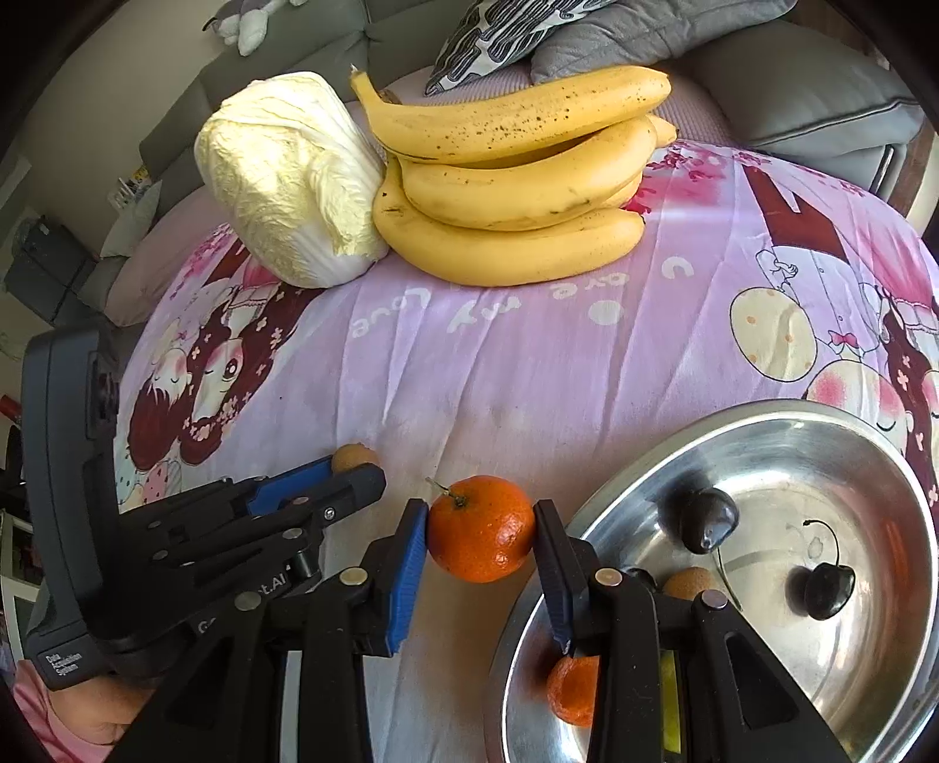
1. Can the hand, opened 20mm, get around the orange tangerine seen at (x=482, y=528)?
no
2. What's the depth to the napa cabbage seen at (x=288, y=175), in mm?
It's 140mm away.
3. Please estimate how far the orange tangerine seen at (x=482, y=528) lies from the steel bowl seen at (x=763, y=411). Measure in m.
I get 0.118m.
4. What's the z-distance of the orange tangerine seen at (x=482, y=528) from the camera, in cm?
I'd say 10.3cm.
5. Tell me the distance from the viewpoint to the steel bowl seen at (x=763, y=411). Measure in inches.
Maybe 4.3in.
